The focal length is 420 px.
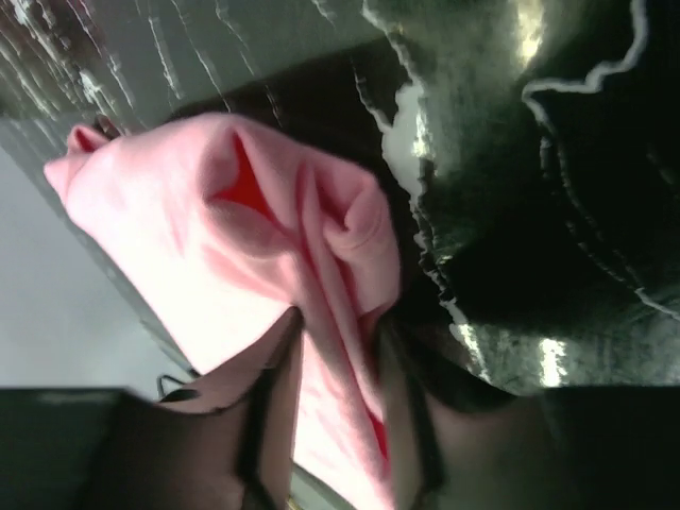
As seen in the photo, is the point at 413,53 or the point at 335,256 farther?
the point at 335,256

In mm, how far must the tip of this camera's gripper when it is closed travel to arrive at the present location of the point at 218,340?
85

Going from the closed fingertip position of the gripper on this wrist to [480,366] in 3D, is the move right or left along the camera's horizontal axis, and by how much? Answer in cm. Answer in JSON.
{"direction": "right", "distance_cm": 4.4}

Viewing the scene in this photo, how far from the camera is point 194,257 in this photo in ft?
0.505

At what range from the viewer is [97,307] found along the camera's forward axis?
766 mm

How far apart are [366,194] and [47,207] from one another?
0.746 metres

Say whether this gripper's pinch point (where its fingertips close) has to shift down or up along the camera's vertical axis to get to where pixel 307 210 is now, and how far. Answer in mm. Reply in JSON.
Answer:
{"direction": "up", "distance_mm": 33}

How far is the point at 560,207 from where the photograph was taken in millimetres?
79

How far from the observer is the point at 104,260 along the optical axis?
2.087 feet

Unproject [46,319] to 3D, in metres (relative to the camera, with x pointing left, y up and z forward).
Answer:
(0.516, -0.103, 0.712)

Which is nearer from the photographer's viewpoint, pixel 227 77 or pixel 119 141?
pixel 227 77

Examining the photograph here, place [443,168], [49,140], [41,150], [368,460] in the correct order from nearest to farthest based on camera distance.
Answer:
[443,168], [368,460], [49,140], [41,150]

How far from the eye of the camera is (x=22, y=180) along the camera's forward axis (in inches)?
25.06

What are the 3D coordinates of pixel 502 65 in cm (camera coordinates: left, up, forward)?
(-2.7, 3.3, 7.1)

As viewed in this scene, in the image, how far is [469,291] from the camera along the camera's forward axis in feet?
0.368

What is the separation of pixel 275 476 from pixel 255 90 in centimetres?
10.0

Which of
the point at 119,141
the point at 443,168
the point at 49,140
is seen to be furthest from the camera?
the point at 49,140

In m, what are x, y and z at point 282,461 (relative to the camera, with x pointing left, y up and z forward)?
(0.013, -0.041, 0.085)

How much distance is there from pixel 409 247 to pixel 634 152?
0.199 feet

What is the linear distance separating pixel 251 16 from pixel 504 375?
0.121 m

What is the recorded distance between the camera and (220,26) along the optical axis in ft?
0.371

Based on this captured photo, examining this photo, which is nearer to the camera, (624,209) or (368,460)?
(624,209)

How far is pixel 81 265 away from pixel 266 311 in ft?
2.383

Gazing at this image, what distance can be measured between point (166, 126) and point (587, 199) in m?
0.132

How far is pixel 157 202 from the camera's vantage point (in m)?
0.153

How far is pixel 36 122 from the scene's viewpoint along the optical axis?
344 millimetres

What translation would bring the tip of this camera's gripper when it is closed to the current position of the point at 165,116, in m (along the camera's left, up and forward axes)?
(0.072, 0.079, 0.022)
